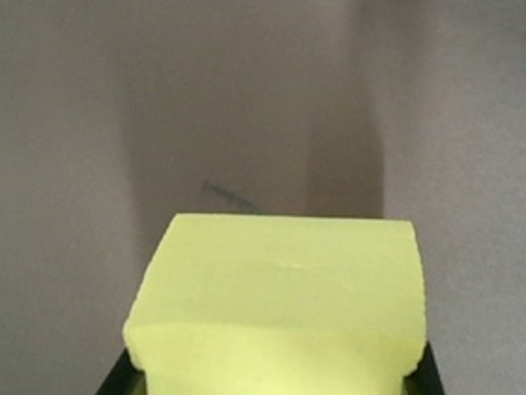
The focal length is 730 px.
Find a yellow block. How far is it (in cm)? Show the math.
Pixel: (274, 332)
Edges: (148, 393), (401, 393)
Apparent span = 401 - 148 = 253 px
True span ≈ 4.9 cm
Distance from the camera = focal length · true span / apparent span = 730 · 4.9 / 253 = 14.1 cm
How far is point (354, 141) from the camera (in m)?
0.214
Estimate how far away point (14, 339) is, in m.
0.234
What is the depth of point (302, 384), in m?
0.139
